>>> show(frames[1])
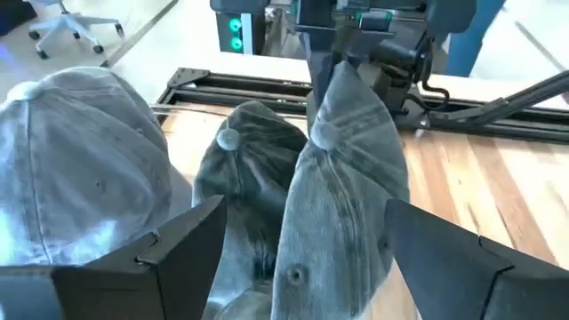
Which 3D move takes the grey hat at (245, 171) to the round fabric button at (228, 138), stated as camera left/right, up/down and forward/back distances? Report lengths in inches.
Left by 0.5 in; up by 0.9 in; forward by 0.1 in.

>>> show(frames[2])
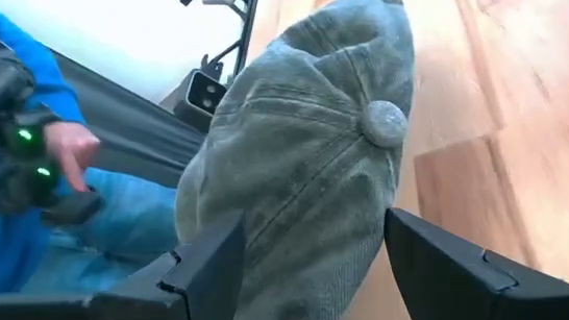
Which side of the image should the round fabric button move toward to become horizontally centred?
Left.

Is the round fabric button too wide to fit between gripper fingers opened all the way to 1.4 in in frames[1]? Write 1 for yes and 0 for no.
0

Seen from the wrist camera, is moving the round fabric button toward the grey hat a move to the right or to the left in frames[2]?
Left.

